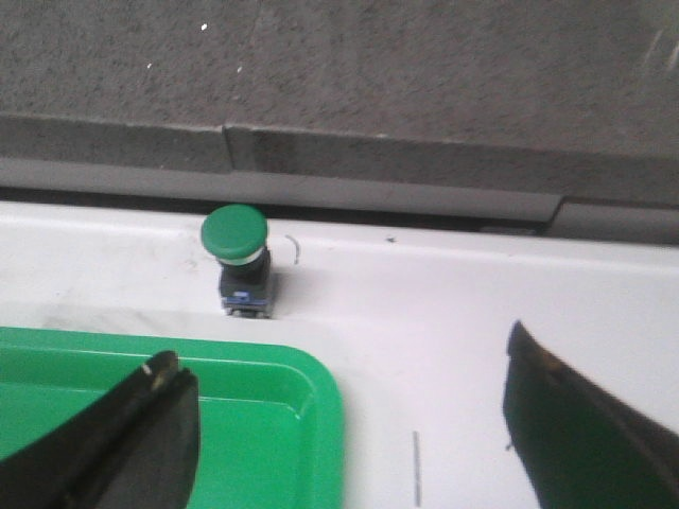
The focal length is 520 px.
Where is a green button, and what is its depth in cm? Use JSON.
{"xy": [234, 232], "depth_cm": 28.9}
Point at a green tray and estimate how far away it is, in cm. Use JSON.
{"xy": [272, 424], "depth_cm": 29.7}
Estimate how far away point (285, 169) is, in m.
0.340
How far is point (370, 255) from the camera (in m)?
0.375
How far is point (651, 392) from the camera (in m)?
0.317
